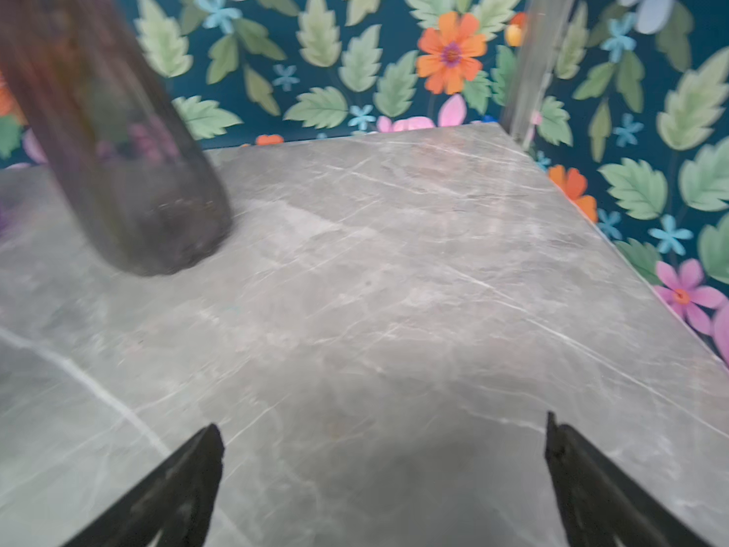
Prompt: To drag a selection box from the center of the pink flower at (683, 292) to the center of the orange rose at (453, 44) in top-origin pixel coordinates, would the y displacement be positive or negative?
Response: negative

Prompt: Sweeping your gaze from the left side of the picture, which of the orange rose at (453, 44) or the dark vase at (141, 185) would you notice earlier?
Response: the dark vase

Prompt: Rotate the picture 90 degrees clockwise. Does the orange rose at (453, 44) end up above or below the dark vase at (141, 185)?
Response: below

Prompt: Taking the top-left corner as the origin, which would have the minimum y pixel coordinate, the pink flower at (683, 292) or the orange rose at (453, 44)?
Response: the orange rose

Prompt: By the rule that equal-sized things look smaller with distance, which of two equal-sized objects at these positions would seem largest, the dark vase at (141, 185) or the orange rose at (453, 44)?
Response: the dark vase

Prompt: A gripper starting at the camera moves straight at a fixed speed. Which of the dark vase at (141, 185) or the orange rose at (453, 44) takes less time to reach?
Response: the dark vase

